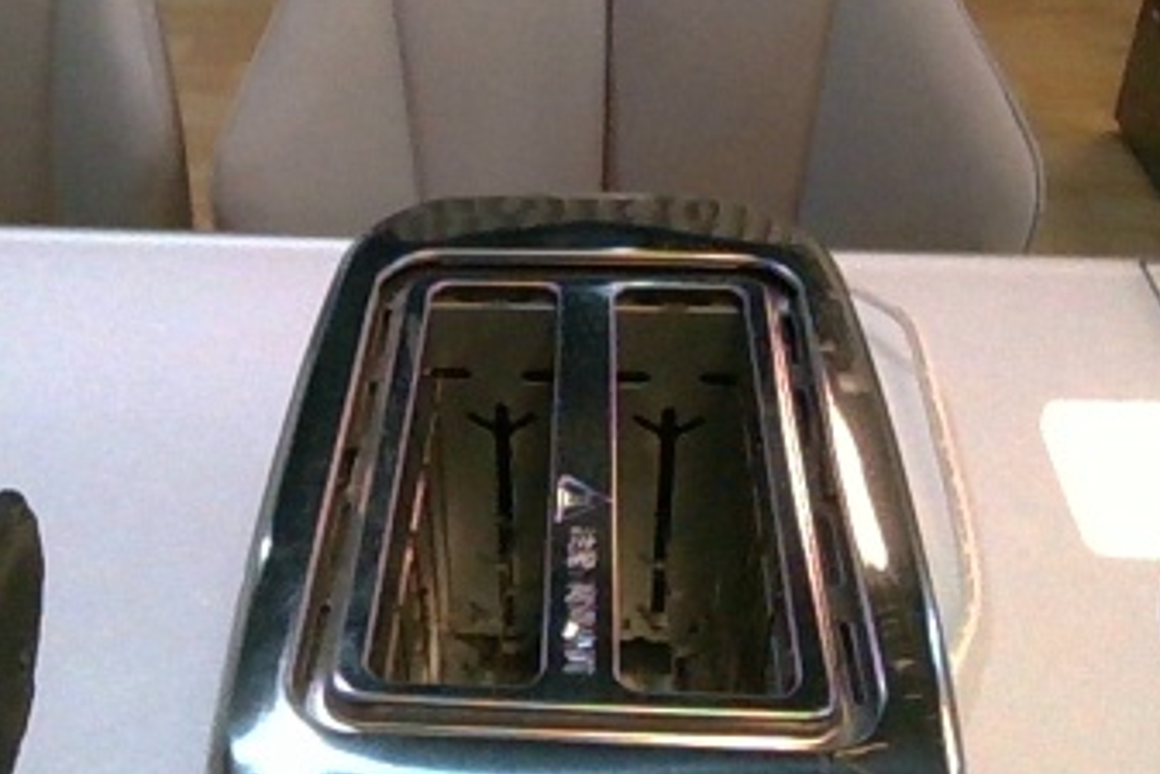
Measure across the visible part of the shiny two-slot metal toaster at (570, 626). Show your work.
True size ≈ 15.0 cm
Opposite edges: (239, 626), (941, 626)
Size in pixels = 941 - 239 = 702 px
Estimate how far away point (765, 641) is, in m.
0.31
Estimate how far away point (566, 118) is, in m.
0.92
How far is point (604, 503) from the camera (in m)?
0.32
